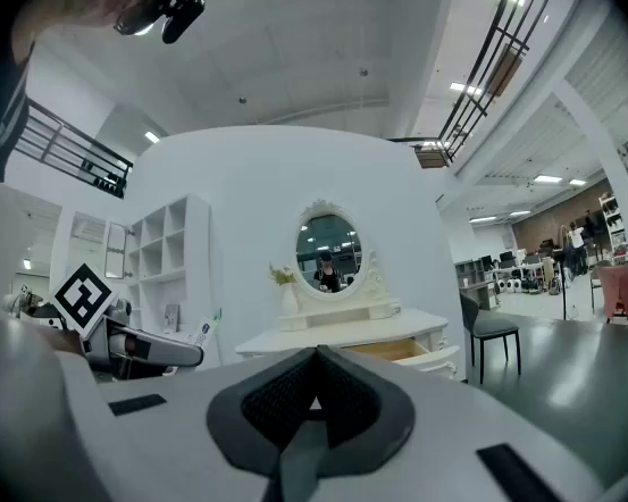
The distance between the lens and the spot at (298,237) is 1.23 meters.
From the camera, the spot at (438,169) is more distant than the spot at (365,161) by 1.40 meters.
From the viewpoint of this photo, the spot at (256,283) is 1.21 meters away.
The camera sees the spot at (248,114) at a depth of 3.66 meters.
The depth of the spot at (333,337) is 0.72 meters.
